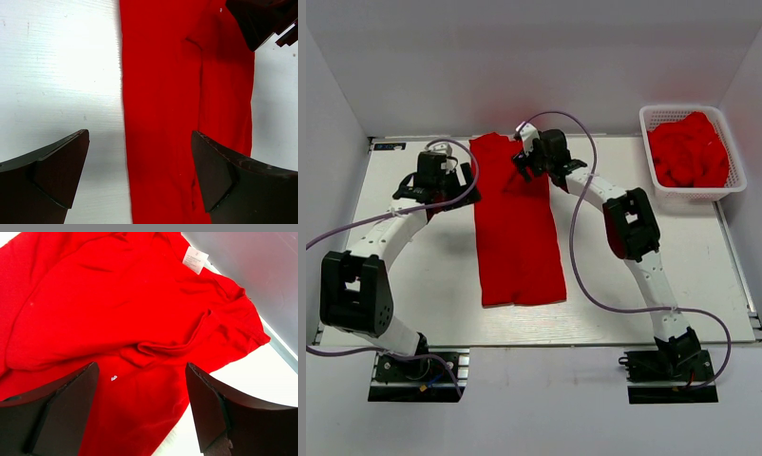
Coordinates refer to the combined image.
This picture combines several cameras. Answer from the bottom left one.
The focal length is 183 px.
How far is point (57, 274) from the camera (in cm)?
18.6
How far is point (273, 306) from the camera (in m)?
0.238
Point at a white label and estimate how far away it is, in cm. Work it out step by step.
Pixel: (195, 259)
Edge pixels: (184, 255), (204, 265)
Apparent size = √((204 − 184)² + (265 − 255)²) = 22 px
True size ≈ 2.6 cm
Depth = focal length × true size / apparent size = 183 × 2.6 / 22 = 21.6 cm
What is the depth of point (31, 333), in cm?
16.5
